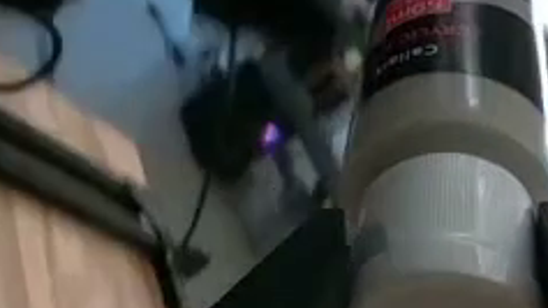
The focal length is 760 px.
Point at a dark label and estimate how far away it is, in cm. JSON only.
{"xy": [470, 40], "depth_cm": 12.5}
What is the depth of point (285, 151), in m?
3.854
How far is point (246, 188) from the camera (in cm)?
382.3
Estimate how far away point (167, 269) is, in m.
0.766
